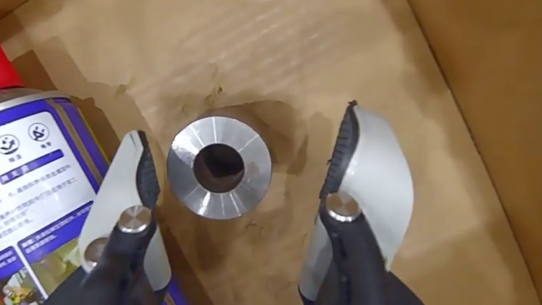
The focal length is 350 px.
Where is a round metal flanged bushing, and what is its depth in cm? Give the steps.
Location: (218, 165)
Endpoints: (167, 167), (272, 167)
Size in the image = 272 - 167 = 105 px
Real size: about 3.7 cm
Depth = focal length * real size / size in the image = 350 * 3.7 / 105 = 12.3 cm
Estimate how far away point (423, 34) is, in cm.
15.7
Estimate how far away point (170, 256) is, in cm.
18.0
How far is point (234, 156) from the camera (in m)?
0.126
